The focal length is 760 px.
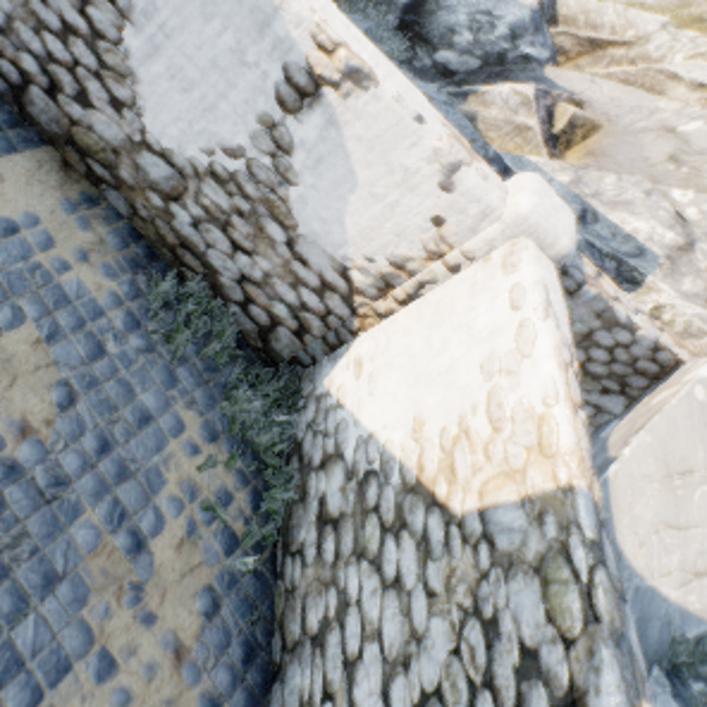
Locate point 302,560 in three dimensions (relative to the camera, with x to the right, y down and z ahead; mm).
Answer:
(-462, 1700, 6762)

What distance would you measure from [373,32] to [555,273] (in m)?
9.14

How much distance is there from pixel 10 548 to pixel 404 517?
9.32ft

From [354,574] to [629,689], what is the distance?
2.28 metres

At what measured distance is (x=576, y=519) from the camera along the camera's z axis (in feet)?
16.6

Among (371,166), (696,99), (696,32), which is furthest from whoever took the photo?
(696,32)

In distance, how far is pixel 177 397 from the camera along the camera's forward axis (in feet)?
22.8

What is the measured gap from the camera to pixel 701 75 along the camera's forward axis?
1347 centimetres

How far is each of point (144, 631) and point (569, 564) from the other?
306 cm

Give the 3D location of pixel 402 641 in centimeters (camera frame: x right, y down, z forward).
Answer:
(31, 195, 565)

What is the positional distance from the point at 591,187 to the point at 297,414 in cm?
549

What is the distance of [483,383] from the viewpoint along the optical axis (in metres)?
6.04

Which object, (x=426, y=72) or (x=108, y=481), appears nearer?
(x=108, y=481)

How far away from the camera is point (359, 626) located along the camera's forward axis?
5992mm

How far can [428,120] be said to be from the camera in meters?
6.08

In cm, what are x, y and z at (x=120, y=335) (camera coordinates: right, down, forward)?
(-210, -19, 676)

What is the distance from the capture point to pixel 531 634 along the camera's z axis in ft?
16.3

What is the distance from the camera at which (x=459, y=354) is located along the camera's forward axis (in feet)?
20.8

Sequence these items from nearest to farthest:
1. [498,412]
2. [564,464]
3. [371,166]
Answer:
1. [564,464]
2. [498,412]
3. [371,166]

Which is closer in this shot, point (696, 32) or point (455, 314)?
point (455, 314)

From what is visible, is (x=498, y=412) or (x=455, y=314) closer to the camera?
(x=498, y=412)

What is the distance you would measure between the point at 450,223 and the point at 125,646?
410 cm

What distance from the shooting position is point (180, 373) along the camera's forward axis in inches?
279
